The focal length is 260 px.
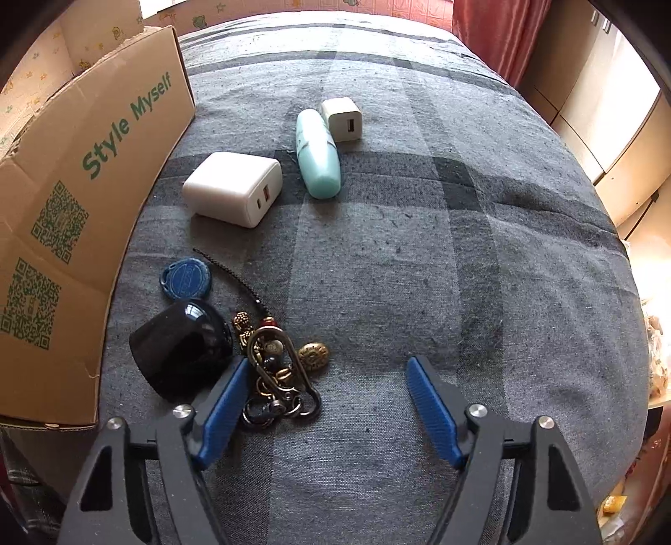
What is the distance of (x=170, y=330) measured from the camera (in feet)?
0.29

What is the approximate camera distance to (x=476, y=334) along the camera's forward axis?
0.11 m

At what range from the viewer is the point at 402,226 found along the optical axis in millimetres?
138

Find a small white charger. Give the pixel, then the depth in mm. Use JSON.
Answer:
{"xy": [341, 120], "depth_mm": 160}

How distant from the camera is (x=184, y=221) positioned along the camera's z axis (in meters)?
0.14

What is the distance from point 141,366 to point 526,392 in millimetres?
183

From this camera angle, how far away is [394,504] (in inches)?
3.27

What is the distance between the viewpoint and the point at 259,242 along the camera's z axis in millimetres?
135

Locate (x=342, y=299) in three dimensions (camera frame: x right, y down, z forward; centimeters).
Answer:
(0.5, 0.4, 12.2)

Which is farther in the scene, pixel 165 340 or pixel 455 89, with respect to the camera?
pixel 455 89

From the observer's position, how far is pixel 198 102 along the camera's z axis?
20.6 cm

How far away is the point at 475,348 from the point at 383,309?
52 mm

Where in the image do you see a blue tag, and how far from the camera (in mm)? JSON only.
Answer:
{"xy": [184, 279], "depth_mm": 123}

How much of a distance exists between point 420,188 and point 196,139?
0.616 feet

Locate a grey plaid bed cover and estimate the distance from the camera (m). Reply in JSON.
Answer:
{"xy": [418, 250], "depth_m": 0.132}

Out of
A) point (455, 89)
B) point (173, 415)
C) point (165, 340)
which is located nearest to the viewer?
point (173, 415)

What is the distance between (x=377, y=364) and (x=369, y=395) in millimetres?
15

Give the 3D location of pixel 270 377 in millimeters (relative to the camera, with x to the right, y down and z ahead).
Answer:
(-26, 37, 104)

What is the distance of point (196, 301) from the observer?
0.324ft

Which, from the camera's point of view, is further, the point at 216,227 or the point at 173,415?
the point at 216,227

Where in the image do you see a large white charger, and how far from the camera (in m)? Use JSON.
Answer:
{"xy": [233, 188], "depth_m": 0.123}

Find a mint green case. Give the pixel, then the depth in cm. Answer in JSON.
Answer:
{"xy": [318, 152], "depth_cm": 13.9}
